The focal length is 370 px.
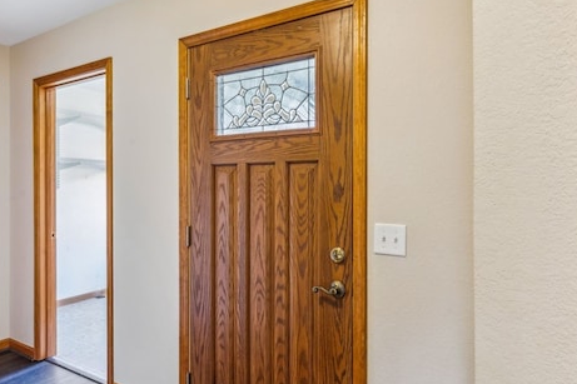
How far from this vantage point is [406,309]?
4.85 feet

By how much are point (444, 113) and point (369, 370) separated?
1.08 m

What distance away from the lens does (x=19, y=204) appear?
2.95 meters

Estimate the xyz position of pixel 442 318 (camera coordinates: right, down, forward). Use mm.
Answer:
(579, 478, 1413)

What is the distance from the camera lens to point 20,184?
294cm

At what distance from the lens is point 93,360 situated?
2.82m

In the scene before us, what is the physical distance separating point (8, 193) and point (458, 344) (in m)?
3.45

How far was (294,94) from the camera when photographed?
171 centimetres

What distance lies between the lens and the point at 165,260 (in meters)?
2.11

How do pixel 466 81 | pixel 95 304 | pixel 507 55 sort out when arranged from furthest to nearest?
pixel 95 304, pixel 466 81, pixel 507 55

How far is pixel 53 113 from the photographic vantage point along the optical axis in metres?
2.88

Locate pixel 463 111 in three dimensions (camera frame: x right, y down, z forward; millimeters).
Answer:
(640, -293, 1376)

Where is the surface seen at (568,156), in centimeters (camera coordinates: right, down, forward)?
(45, -6, 61)

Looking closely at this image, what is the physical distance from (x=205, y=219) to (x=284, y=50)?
3.08 feet

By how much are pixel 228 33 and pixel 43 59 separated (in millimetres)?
1827

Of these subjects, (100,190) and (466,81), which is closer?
(466,81)

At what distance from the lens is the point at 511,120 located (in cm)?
69

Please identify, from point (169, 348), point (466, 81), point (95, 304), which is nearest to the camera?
point (466, 81)

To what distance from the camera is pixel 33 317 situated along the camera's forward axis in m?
2.82

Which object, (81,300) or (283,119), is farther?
(81,300)

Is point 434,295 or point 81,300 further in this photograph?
point 81,300

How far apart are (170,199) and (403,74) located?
4.55ft

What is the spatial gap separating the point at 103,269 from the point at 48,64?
2818mm
